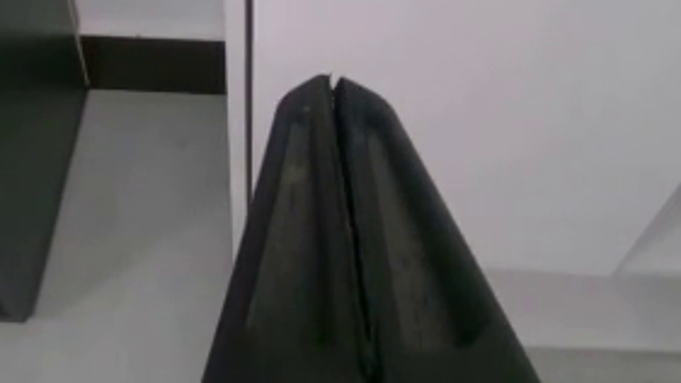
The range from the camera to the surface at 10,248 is 52 centimeters.
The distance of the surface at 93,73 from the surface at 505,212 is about 41 centimeters.
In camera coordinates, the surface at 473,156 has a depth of 40 centimeters.
